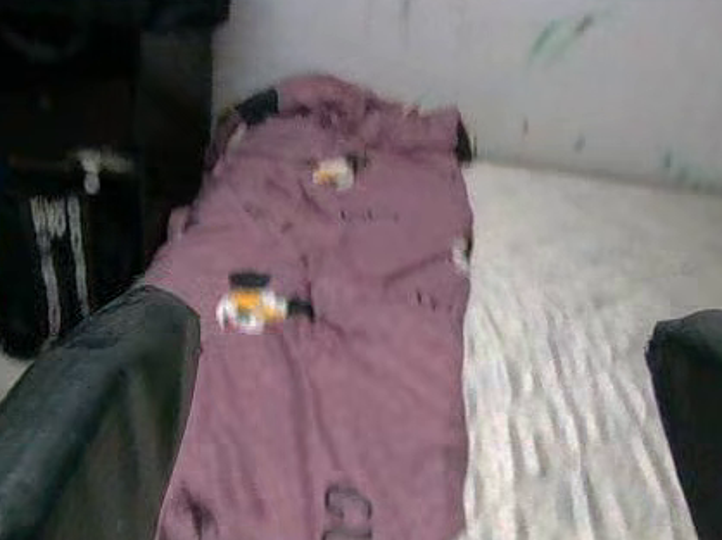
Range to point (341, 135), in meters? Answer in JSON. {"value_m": 1.37}
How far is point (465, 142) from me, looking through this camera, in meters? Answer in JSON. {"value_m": 1.43}
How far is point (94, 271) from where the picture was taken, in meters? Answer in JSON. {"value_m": 1.32}
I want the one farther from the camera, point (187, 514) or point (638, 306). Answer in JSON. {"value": "point (638, 306)"}
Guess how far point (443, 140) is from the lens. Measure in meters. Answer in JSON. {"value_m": 1.37}
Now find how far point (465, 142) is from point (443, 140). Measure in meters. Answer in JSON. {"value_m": 0.08}
